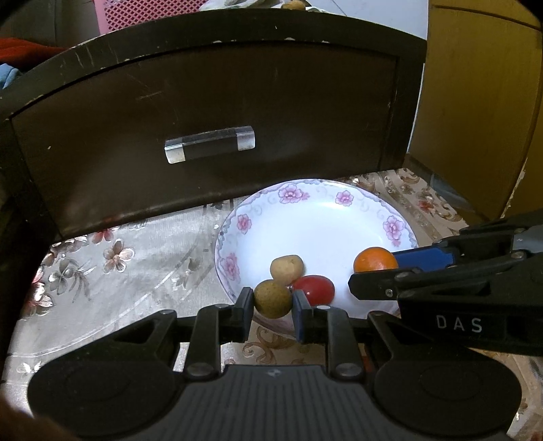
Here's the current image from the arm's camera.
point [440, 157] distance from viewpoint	26.6 inches
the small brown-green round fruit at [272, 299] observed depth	5.6 inches
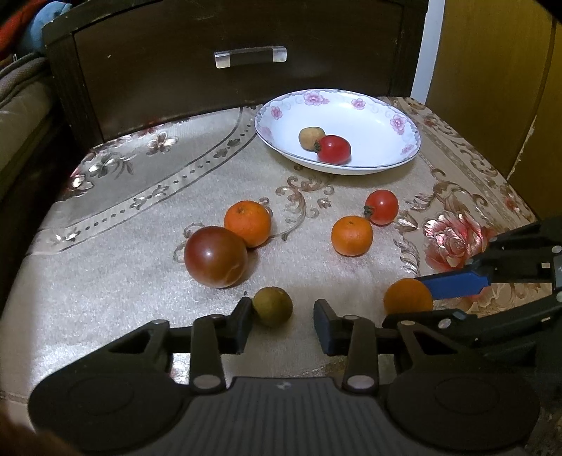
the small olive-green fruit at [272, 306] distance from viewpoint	5.7 inches
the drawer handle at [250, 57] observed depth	10.1 inches
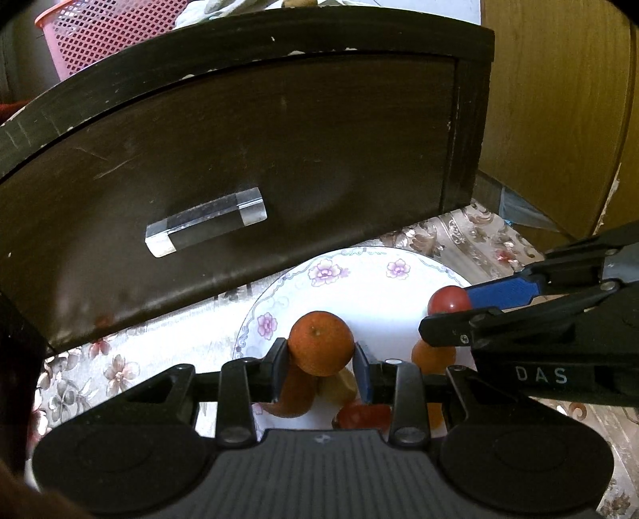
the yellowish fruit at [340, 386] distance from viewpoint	6.9 inches
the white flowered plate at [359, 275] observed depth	9.4 inches
